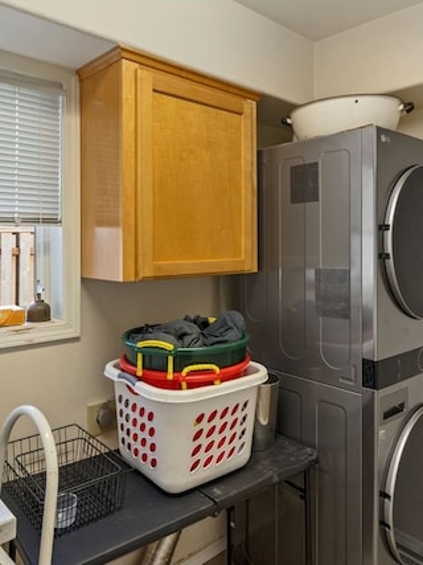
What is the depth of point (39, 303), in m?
1.63
